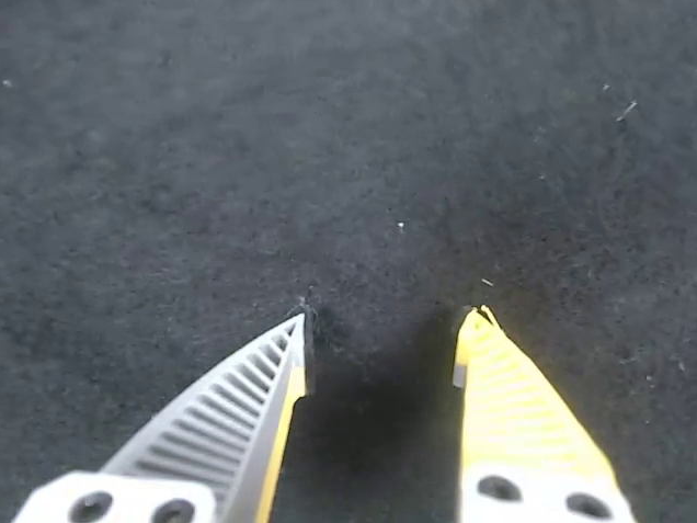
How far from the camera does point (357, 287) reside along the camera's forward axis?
124mm

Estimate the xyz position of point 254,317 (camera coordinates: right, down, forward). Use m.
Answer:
(-0.024, 0.014, 0.125)

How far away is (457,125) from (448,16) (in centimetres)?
2.3

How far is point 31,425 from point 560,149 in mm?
150

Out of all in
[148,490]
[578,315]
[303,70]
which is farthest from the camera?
[578,315]

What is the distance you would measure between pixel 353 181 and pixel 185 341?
0.191ft

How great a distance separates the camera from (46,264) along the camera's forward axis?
0.12 metres

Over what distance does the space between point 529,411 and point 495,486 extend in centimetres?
2.1

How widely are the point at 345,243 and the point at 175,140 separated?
45 mm

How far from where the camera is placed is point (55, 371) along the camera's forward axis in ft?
0.41

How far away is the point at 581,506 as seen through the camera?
7.2 cm

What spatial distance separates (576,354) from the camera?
134 millimetres

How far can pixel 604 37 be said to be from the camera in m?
0.11

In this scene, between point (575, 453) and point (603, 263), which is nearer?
point (575, 453)

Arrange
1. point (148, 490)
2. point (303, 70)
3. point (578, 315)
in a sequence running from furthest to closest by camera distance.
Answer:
point (578, 315) → point (303, 70) → point (148, 490)

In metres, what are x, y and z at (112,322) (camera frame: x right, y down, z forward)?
(-0.058, 0.015, 0.123)

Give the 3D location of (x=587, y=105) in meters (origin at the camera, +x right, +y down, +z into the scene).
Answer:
(0.054, -0.035, 0.114)

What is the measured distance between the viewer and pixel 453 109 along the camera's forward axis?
4.42 inches

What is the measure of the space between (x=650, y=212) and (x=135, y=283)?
12.6cm

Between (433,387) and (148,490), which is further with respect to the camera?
(433,387)

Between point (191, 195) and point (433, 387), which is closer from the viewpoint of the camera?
point (191, 195)

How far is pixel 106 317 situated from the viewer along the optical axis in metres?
0.12

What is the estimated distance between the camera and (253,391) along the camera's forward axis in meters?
0.10
